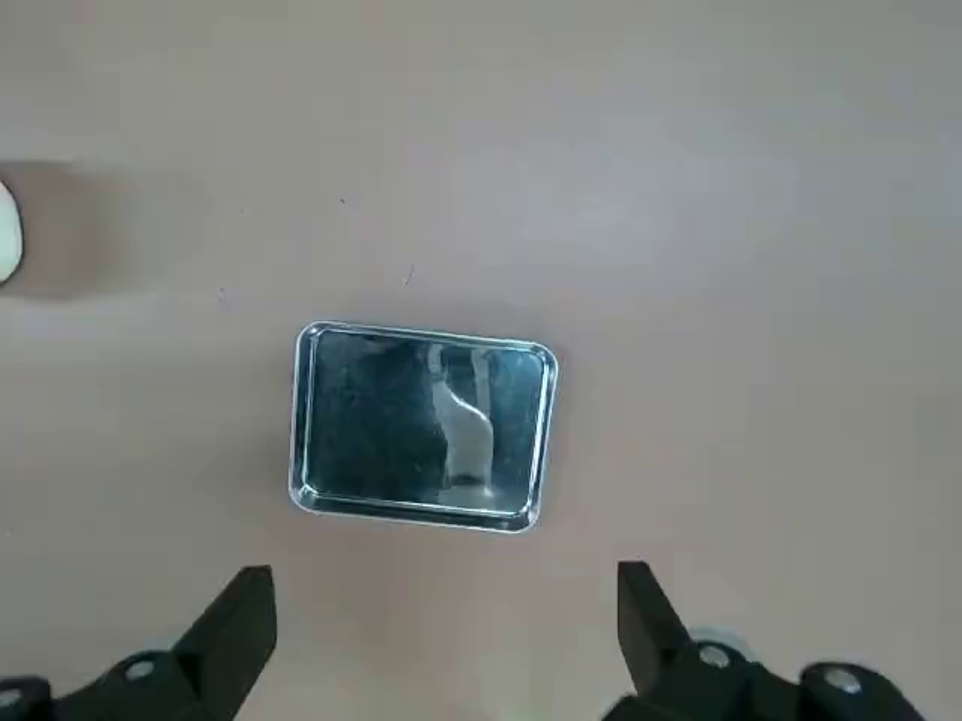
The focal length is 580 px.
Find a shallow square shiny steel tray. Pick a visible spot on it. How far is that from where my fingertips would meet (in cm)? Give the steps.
Where the fingertips would meet: pixel (451, 566), depth ~ 15.6 cm
Shallow square shiny steel tray: pixel (418, 427), depth ~ 61.3 cm
Forward = object depth - fingertip depth = 61.3 - 15.6 = 45.7 cm
Right of the fingertips ~ -5.9 cm
Down from the fingertips ~ 1.3 cm
Distance = sqrt(forward**2 + right**2 + down**2) = sqrt(45.7**2 + (-5.9)**2 + 1.3**2) = 46.1 cm
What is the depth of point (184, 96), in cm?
56.5
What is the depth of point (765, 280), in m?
0.587
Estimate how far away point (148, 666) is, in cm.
9.8
